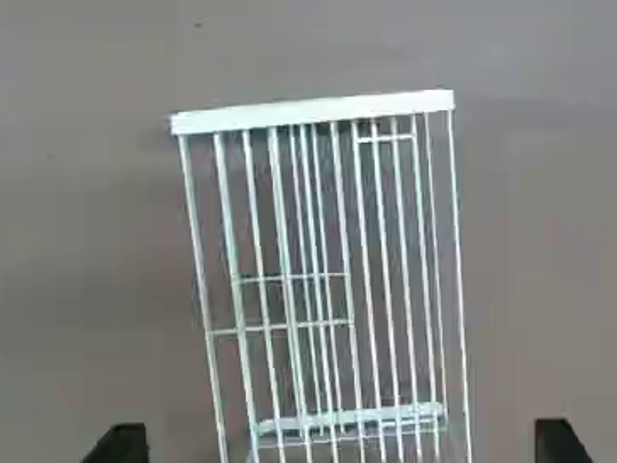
Question: Please report the distance between the lens and the point at (250,323). Give it in centimeters. Round it.
Answer: 62cm

Question: Tell me the distance between the camera and the point at (231,116). Give it in centimeters. Round it.
Answer: 41cm

Question: Say the depth of the point at (465,111). Give it in centimeters. Round it.
Answer: 57cm

Question: Work out how far the point at (75,418) is from the camera's viewpoint. Give it in centimeters. Round it.
Answer: 65cm

